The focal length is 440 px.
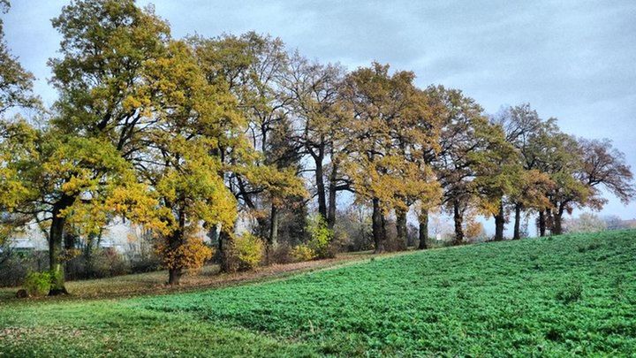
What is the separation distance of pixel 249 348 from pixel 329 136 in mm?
25002

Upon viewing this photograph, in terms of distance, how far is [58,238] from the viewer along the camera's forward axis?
73.4 feet

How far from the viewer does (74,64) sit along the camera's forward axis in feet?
73.4

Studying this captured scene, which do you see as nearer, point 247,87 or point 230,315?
point 230,315

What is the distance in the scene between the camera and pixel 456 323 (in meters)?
8.52

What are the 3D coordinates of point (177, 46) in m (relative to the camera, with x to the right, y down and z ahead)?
(-7.54, -7.09, 23.39)

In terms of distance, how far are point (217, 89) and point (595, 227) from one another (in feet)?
203

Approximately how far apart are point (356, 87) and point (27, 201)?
23.2 m

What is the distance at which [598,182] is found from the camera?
50.5 m

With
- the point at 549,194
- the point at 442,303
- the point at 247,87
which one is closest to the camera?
the point at 442,303

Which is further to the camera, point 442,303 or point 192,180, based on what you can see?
point 192,180

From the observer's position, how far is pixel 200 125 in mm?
24484

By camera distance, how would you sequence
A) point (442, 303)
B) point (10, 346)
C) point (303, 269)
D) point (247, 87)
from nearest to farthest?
point (10, 346) → point (442, 303) → point (303, 269) → point (247, 87)

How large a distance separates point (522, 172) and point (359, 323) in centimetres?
3460

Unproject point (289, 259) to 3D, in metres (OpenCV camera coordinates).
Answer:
(-2.01, 5.63, 30.61)

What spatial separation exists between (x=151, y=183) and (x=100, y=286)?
787 centimetres

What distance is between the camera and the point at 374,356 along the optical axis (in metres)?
7.16

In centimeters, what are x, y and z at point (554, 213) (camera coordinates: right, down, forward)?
(2693, 393, 4978)

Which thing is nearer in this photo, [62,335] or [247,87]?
[62,335]

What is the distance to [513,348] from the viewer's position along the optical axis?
681cm

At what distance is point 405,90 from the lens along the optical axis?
35.3 m

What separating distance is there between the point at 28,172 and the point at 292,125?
18.3m

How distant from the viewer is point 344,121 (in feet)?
104
